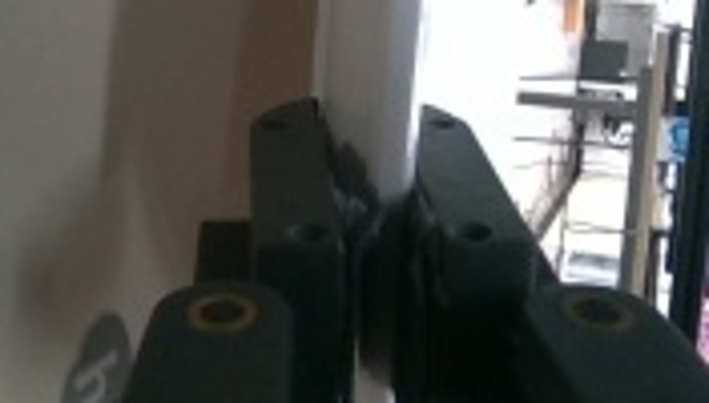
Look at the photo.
Operator: Camera-wise, point column 243, row 352 or point column 22, row 263, which is closer?
[a] point column 22, row 263
[b] point column 243, row 352
Robot: b
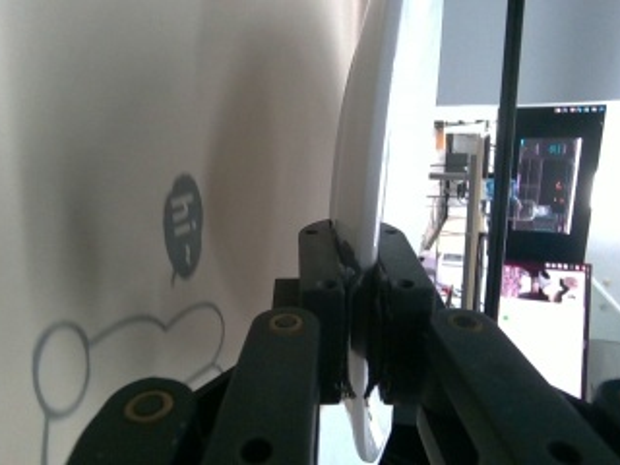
Operator: Camera-wise, point column 8, row 169 or point column 163, row 328, which is closer?
[a] point column 163, row 328
[b] point column 8, row 169
Robot: b
